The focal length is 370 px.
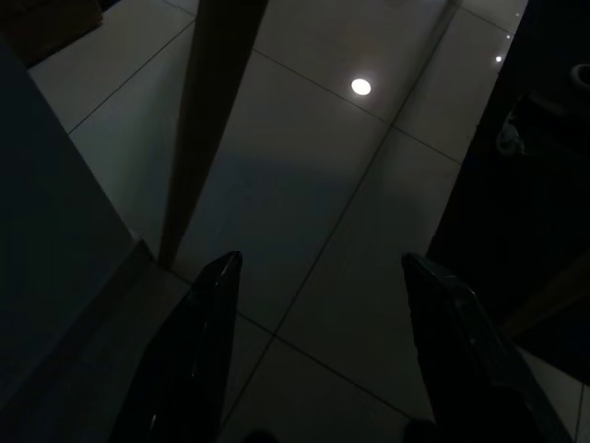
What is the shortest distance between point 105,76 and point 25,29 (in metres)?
0.17

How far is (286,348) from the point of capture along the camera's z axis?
0.72m

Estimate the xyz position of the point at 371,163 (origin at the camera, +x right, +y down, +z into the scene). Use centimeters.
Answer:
(19.3, -14.2, 92.1)

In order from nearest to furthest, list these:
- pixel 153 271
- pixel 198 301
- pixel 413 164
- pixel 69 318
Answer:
pixel 198 301 → pixel 69 318 → pixel 153 271 → pixel 413 164

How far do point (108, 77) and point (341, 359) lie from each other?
0.86 metres

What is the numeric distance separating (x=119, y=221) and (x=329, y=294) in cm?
43.1

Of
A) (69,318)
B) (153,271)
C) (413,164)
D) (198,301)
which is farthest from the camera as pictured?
(413,164)

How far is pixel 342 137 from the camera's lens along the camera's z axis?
942 mm

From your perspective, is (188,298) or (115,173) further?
(115,173)

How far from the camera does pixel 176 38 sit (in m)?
1.01

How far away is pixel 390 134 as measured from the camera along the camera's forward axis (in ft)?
3.16

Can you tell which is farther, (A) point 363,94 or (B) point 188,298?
(A) point 363,94

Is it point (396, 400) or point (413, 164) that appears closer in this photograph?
point (396, 400)

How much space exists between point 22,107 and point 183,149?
0.500ft

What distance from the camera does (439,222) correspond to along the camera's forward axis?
874 millimetres

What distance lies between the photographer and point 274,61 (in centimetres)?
100.4

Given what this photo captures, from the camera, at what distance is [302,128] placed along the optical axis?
937mm

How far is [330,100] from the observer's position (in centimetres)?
98.5

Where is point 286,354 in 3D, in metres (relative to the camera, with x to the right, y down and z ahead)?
(-0.015, 0.257, 0.712)

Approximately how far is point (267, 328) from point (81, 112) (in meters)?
0.66

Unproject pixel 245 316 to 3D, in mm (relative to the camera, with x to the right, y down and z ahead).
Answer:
(-96, 188, 734)

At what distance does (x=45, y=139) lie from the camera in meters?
0.36

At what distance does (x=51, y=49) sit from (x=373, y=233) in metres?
0.90
